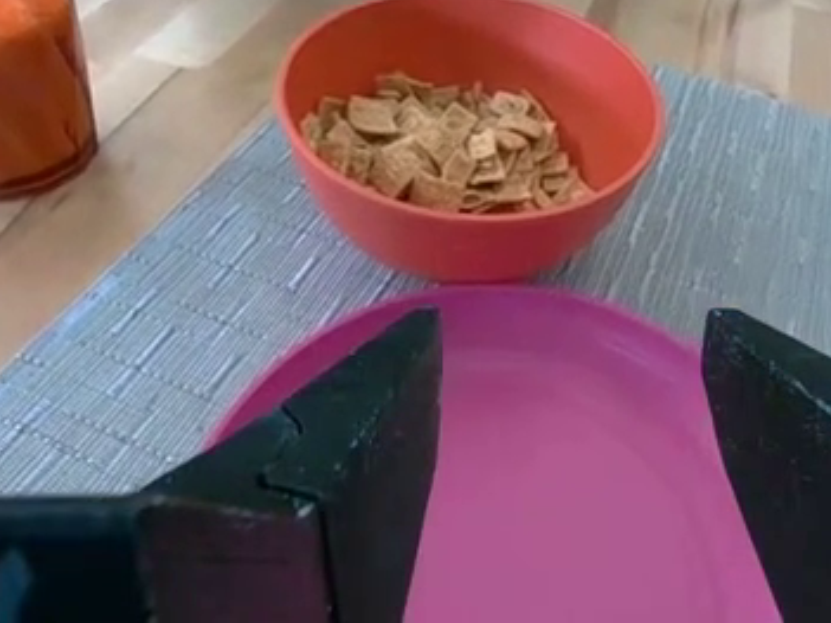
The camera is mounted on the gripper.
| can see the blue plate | nope |
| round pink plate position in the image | (569, 482) |
